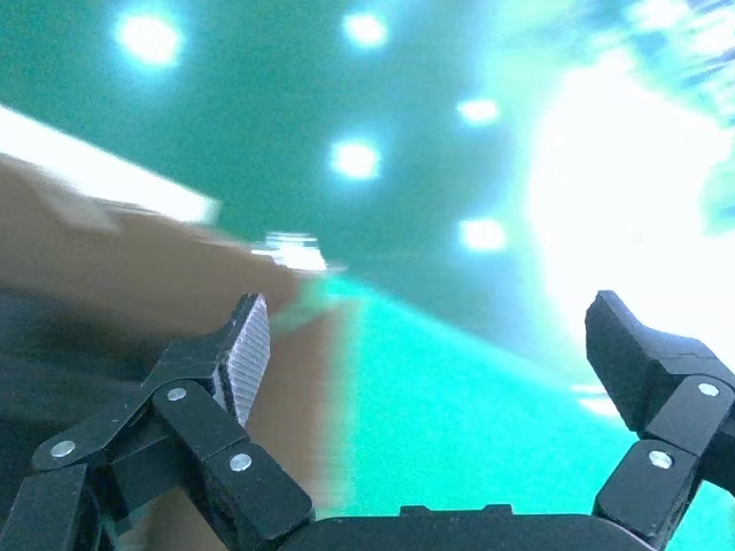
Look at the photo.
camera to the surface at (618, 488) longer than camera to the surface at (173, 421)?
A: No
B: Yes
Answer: A: No
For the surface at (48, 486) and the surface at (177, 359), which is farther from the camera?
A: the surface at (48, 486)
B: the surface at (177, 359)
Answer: B: the surface at (177, 359)
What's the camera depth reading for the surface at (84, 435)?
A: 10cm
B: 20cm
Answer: A: 10cm
